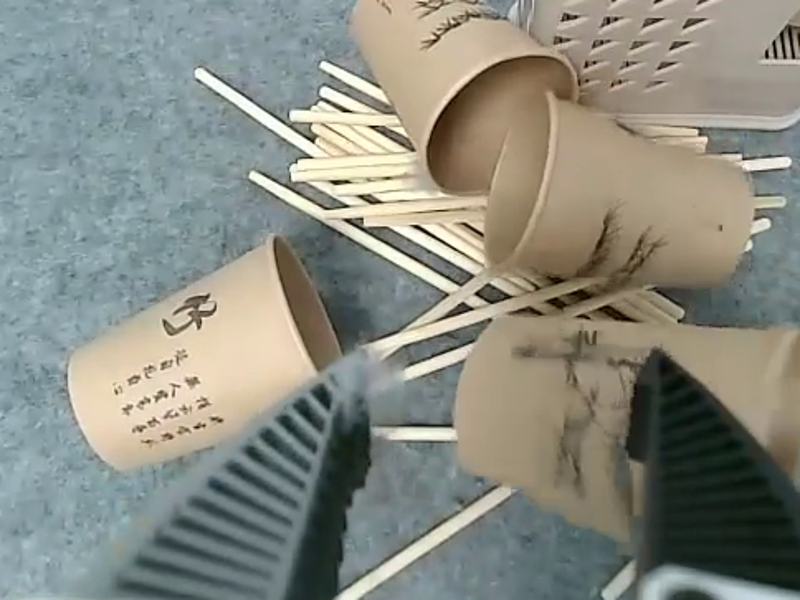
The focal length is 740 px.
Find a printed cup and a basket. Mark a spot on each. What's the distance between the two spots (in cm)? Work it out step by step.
Printed cup: pixel (202, 369), depth ≈ 26.3 cm
Basket: pixel (680, 4), depth ≈ 27.7 cm
Gap in the image plane ≈ 21.8 cm
Depth gap = 27.7 − 26.3 = 1.4 cm
Distance = √(gap in the image plane² + depth gap²) = √(21.8² + 1.4²) = 21.8 cm
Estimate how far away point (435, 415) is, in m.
0.32
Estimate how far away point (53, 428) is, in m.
0.32
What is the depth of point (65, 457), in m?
0.32
